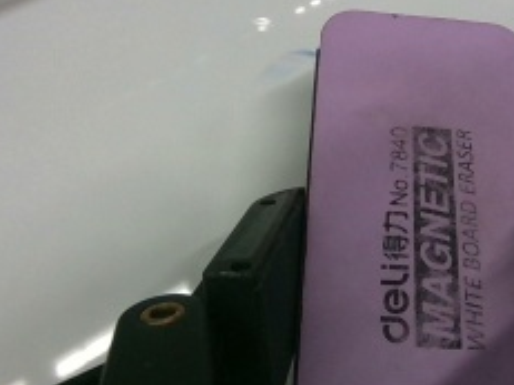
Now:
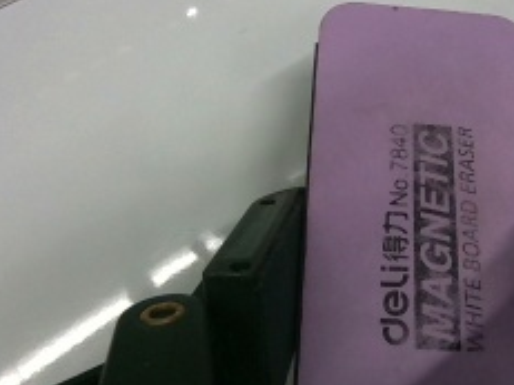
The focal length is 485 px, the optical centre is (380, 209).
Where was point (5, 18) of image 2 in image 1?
out of view
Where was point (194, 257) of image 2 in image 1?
hidden
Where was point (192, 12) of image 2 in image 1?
out of view
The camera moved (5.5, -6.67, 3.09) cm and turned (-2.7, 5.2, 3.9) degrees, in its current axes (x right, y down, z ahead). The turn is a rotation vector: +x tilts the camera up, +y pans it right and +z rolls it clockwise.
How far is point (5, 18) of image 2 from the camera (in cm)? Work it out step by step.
In image 1: out of view, so can't triangulate
Depth ≈ 13.7 cm
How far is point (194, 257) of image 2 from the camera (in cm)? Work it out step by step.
In image 1: hidden, so can't triangulate
Depth ≈ 12.0 cm
